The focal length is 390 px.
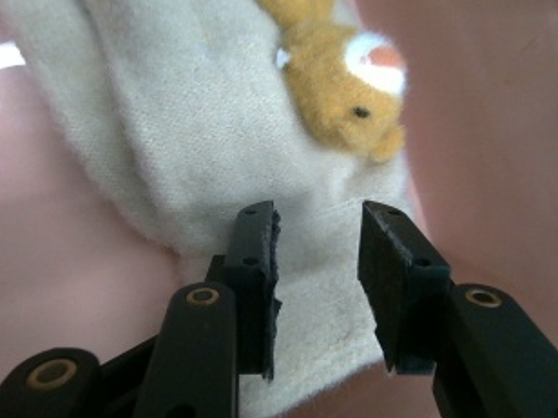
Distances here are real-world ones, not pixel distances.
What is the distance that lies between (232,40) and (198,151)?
0.107 ft

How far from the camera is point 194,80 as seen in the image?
9.9 centimetres

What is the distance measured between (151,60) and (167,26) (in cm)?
1.1

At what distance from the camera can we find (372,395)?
0.567ft

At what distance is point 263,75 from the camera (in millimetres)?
107

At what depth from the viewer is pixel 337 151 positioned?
11.4cm

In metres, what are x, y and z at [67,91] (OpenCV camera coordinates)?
(-0.055, -0.030, 0.102)

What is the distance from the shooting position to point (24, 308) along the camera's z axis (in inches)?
4.81

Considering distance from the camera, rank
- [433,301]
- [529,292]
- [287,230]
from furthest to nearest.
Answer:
[529,292]
[287,230]
[433,301]

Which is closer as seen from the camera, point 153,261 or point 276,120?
point 276,120

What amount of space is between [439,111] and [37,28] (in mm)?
138

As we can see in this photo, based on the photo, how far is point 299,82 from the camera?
0.354ft

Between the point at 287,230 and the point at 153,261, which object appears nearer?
the point at 287,230

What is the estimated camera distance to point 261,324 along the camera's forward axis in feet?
0.245

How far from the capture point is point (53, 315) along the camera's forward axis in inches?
4.94

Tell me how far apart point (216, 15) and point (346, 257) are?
75mm

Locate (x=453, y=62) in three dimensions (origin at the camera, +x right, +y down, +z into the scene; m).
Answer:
(0.064, -0.054, 0.143)
